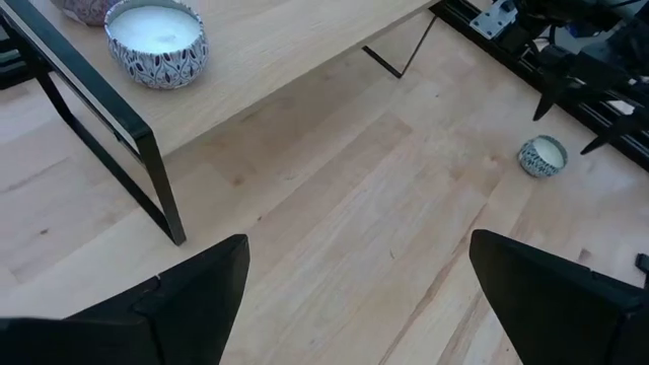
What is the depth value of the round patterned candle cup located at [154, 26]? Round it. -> about 9 inches
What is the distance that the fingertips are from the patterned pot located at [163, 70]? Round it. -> about 7 inches
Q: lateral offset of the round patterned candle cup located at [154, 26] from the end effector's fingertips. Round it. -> left by 5 inches
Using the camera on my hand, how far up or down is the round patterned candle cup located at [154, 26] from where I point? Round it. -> up by 3 inches
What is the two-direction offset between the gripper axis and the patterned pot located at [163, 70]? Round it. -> left by 5 inches, up by 2 inches
